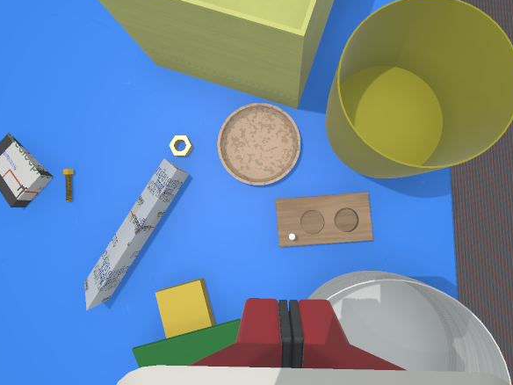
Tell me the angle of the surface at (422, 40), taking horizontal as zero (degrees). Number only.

89

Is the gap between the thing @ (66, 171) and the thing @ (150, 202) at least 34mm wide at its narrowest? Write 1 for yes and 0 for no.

1

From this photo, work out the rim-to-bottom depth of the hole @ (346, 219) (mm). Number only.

11

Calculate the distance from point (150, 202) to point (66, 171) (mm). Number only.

105

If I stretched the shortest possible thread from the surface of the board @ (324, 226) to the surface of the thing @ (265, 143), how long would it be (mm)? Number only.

16

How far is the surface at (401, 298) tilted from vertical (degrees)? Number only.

90

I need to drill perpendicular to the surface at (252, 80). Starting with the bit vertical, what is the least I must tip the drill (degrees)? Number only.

90

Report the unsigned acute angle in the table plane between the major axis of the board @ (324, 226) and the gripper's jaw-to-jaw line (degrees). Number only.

6

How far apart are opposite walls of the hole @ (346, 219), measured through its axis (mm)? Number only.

23

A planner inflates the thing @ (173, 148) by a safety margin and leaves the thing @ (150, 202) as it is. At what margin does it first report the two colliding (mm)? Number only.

9

